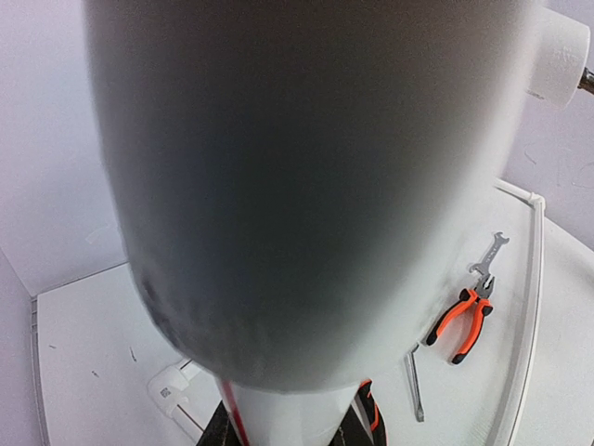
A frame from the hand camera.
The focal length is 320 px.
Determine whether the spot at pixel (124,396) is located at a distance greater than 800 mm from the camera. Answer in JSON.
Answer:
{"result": false}
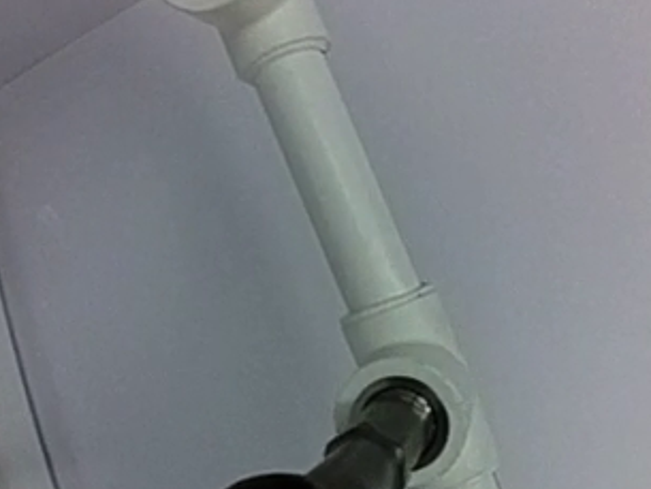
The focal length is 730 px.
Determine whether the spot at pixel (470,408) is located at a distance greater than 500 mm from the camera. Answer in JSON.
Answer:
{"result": false}
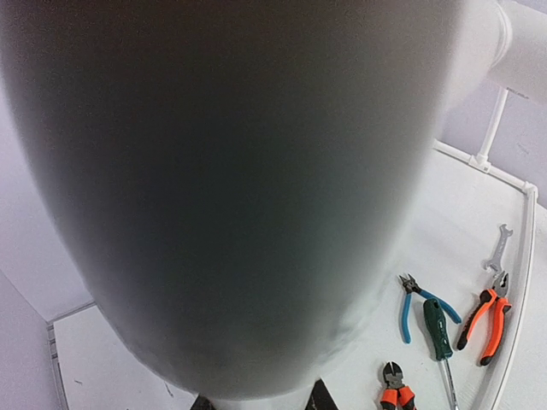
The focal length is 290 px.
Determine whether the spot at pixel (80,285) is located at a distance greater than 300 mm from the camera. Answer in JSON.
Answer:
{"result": true}
